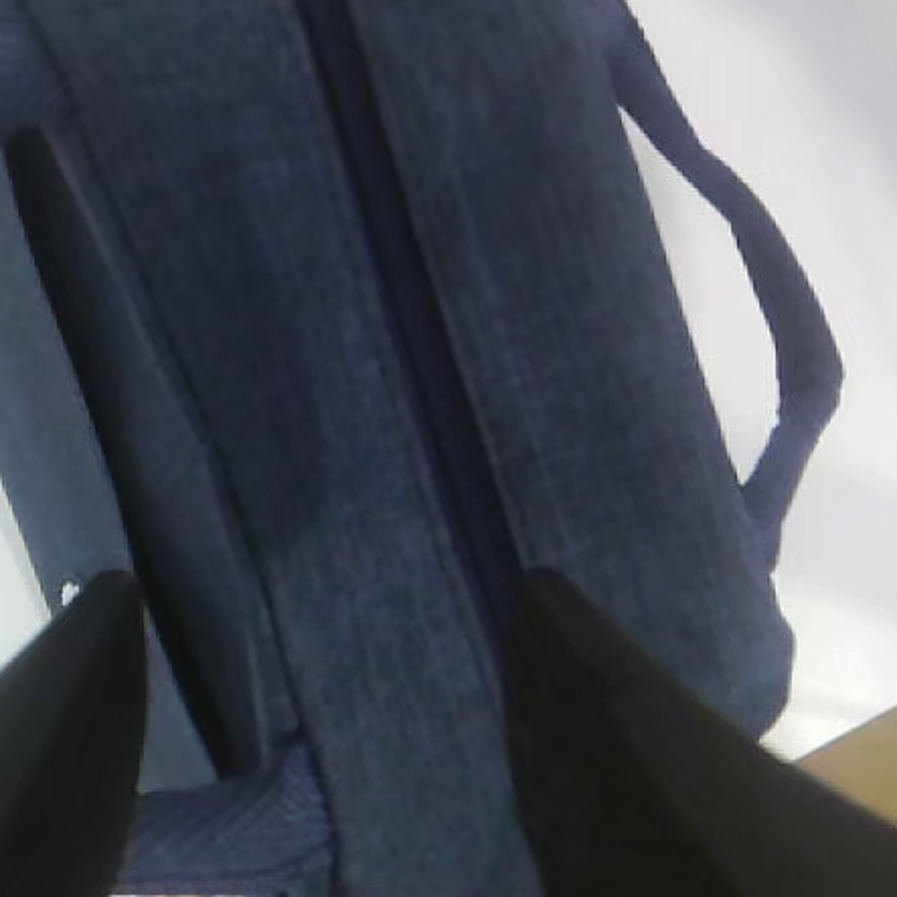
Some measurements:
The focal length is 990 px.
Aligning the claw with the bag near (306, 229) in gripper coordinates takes 0.4 centimeters to the left and 4.4 centimeters up.
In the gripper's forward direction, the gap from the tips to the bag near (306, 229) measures 4.4 centimeters.
